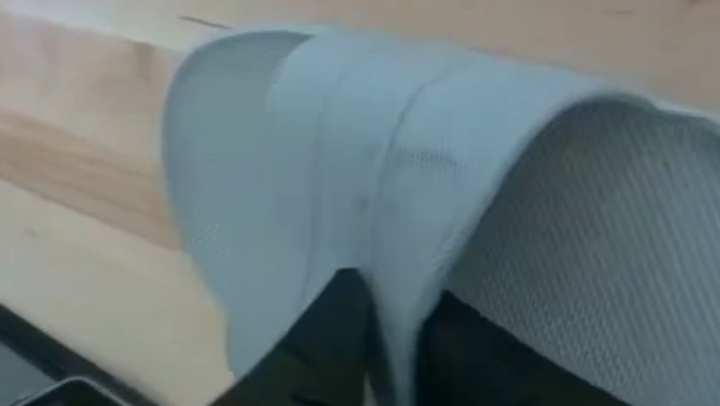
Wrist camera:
what depth is the point at (103,213) at
Measure in inches. Leave out the unit. 9.0
If I'm looking through this camera, how far away is the point at (47,107) (inches)? Leave out the unit. 9.4
Answer this for the image: the point at (84,155) closer to the camera than the point at (607,214)? Write 1 for yes and 0 for no. 0
From the camera, how far is the point at (578,364) (inches)? Leave out the unit. 5.6
What's the depth of the point at (678,220) in this frame (inches)? Leave out the unit. 5.1
distance camera the point at (561,269)
Measure in inches. Leave out the unit. 5.5
